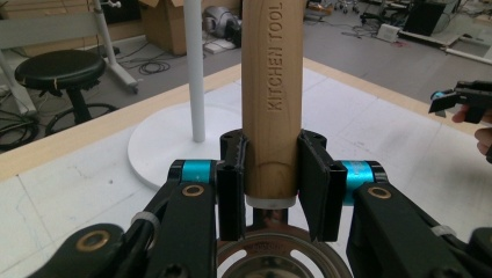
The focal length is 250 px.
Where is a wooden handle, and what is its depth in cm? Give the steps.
Location: (272, 16)
Endpoints: (243, 103), (301, 104)
Size in pixels = √((301 − 243)² + (104 − 103)²) = 58 px
True size ≈ 2.2 cm
Distance = focal length × true size / size in pixels = 250 × 2.2 / 58 = 9.5 cm
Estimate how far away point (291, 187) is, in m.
0.098
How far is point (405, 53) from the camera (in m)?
2.607
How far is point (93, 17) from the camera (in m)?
1.692
